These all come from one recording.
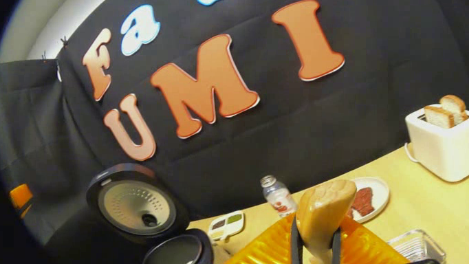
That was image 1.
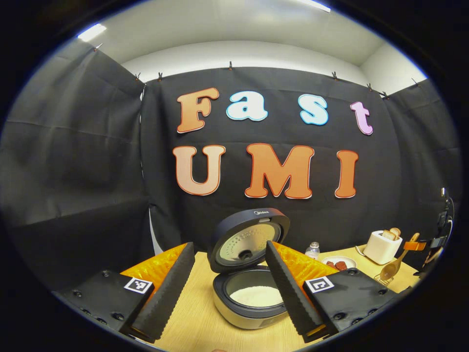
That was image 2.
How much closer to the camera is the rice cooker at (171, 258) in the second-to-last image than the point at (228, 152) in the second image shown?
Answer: 35.6 centimeters
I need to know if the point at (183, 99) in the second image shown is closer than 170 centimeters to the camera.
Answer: yes
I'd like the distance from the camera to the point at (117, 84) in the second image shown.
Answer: about 58.6 centimeters
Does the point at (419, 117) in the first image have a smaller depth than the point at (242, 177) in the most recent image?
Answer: yes
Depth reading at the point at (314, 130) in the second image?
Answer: about 76.0 centimeters
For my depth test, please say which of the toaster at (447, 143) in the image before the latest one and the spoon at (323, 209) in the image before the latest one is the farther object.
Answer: the toaster
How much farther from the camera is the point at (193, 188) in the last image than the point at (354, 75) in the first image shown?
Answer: 22.4 centimeters
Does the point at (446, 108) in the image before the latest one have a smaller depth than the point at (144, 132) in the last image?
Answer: yes
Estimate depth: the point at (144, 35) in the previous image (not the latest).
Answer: about 79.3 centimeters
